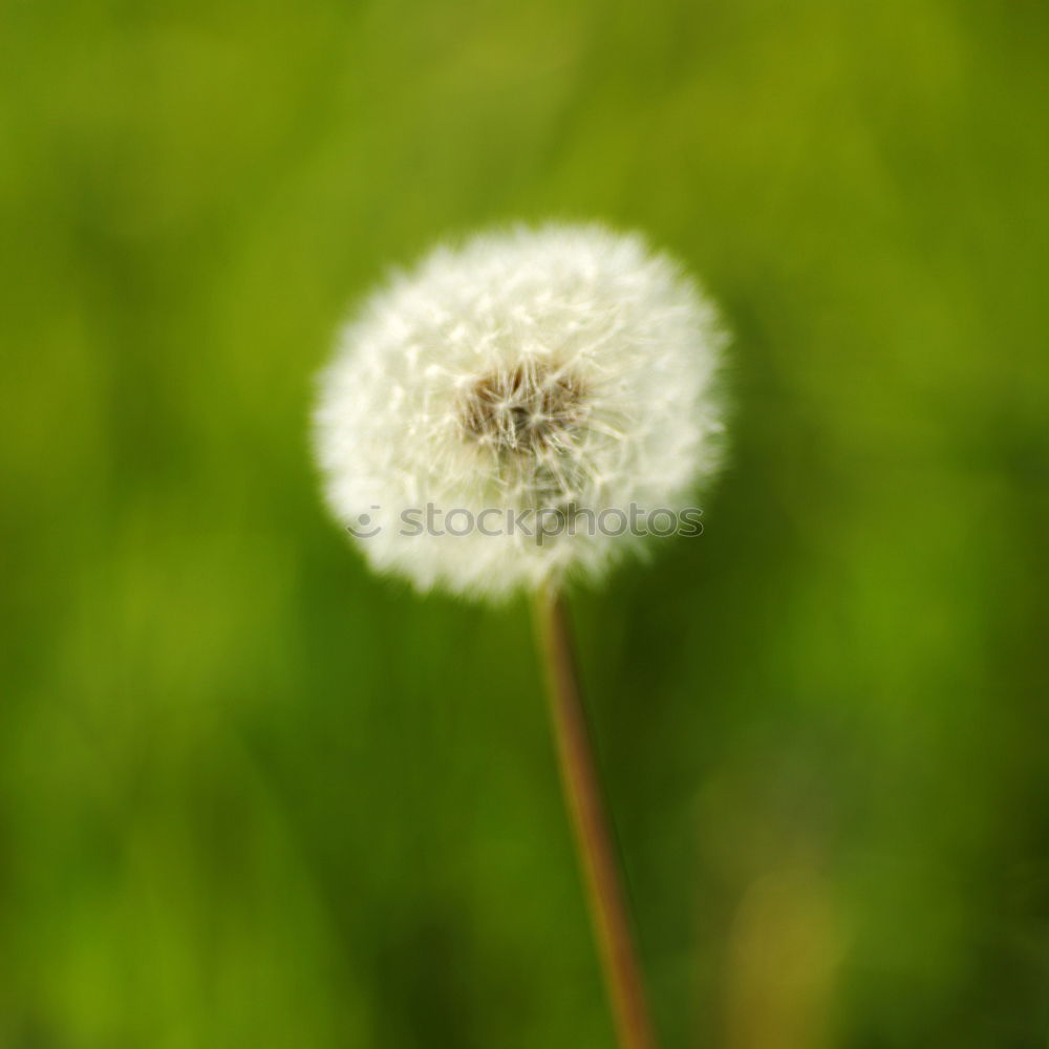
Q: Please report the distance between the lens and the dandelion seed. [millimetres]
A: approximately 155 millimetres
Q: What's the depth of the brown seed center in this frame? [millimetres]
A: approximately 157 millimetres
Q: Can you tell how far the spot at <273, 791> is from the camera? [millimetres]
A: approximately 195 millimetres
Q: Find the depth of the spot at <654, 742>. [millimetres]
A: approximately 200 millimetres
